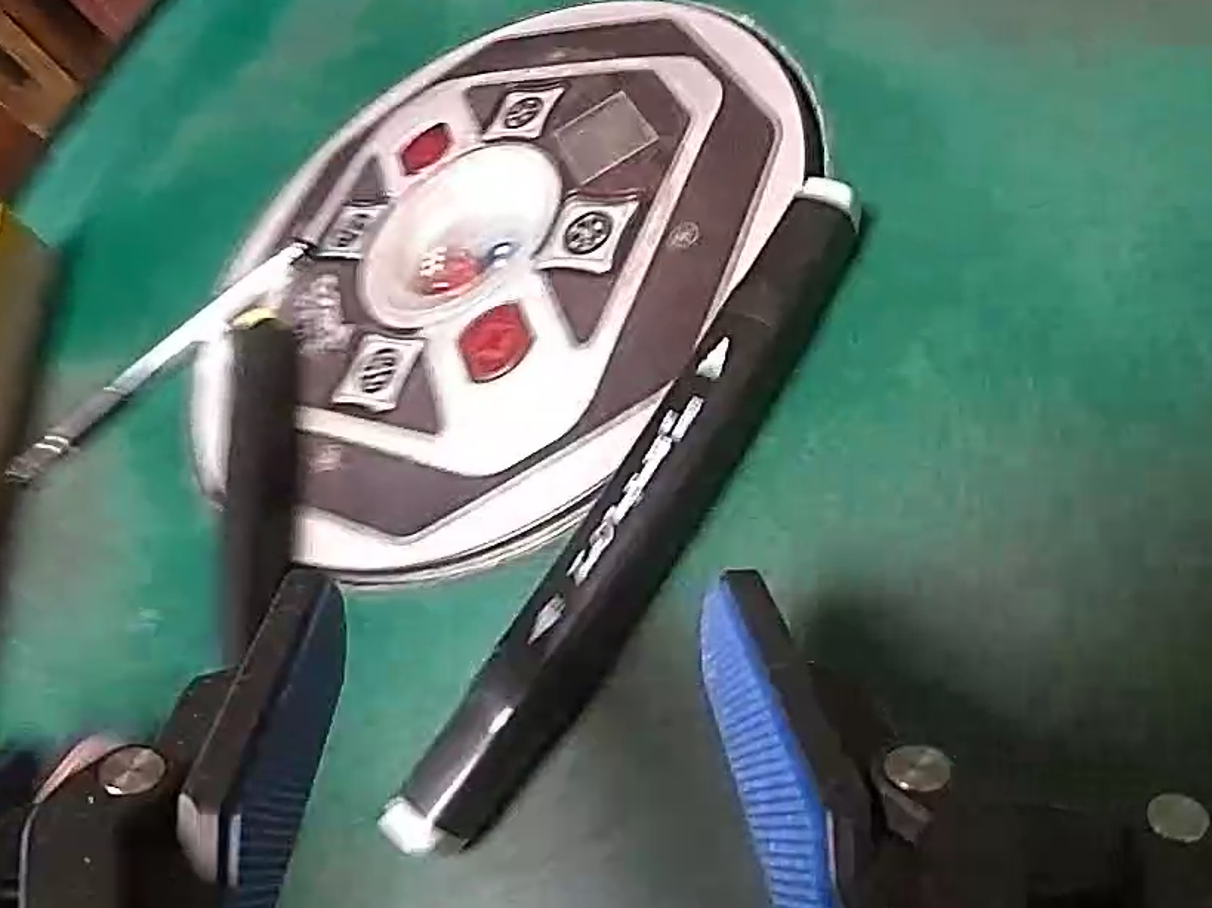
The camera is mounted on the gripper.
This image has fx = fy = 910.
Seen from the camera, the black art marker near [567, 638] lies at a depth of 151 mm.
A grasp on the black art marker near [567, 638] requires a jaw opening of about 18 mm.
